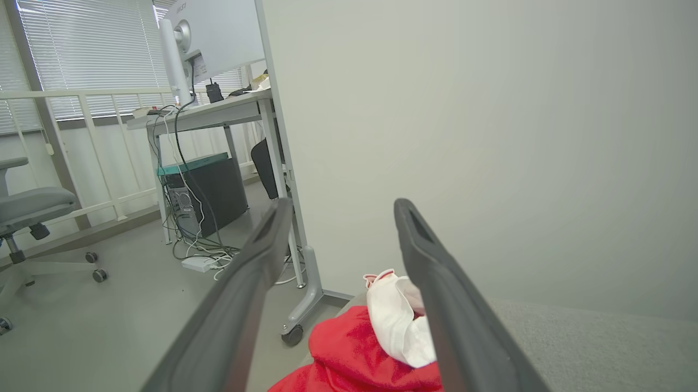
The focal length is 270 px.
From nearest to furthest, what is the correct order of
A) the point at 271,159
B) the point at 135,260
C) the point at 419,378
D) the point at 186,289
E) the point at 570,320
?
the point at 419,378
the point at 570,320
the point at 271,159
the point at 186,289
the point at 135,260

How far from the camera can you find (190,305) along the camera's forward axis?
1098mm

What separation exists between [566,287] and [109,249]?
2.565m

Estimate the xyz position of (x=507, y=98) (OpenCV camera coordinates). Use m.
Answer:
(0.316, -0.184, 0.528)

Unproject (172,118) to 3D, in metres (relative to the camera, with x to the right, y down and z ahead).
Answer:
(-0.791, -0.321, 1.178)

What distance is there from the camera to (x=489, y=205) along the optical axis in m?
0.603

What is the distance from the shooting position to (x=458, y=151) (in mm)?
601

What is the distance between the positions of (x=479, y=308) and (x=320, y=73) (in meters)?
0.725

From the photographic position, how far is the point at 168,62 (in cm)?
116.6

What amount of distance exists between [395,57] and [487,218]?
1.389 ft

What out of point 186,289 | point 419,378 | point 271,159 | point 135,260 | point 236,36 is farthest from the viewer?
point 135,260

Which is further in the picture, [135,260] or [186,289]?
[135,260]

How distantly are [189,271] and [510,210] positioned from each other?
1485mm

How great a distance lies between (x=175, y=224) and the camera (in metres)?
1.786

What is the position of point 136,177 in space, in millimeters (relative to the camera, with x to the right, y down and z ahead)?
(-1942, -116, 2383)

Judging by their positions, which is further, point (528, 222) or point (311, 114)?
point (311, 114)

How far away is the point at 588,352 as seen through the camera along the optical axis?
0.905 feet

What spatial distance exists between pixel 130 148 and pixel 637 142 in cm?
311.1

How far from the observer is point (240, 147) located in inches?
123.30

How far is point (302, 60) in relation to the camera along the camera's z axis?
0.711 m

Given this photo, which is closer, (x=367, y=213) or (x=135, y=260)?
(x=367, y=213)

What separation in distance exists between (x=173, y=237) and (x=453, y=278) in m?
2.155

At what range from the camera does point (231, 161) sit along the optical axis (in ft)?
6.503
